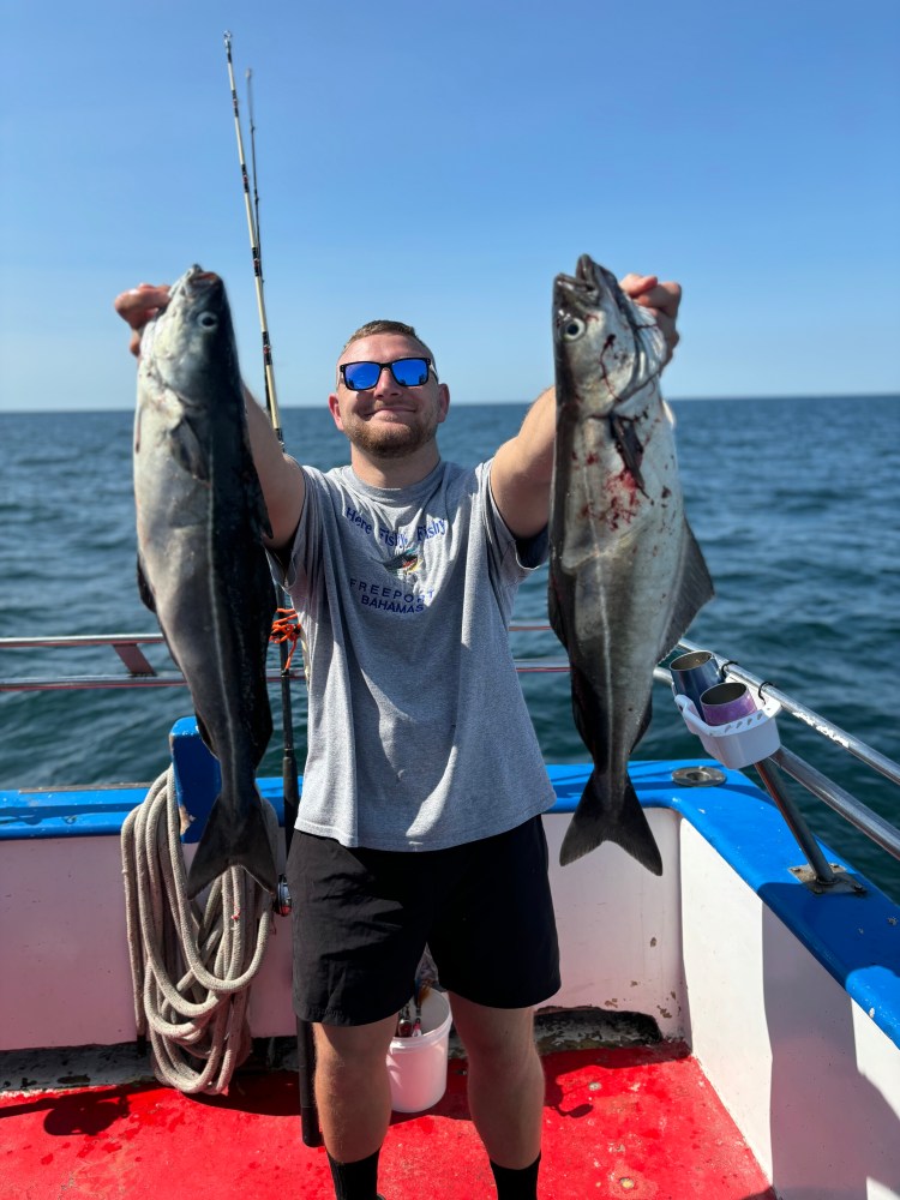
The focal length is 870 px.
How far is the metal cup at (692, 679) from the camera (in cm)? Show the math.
Edges: (701, 650), (701, 715)
Actual span ~ 21.5 cm
Span in pixels = 715 - 650 = 65 px
Distance = focal length * actual span / span in pixels = 870 * 21.5 / 65 = 287.8 cm
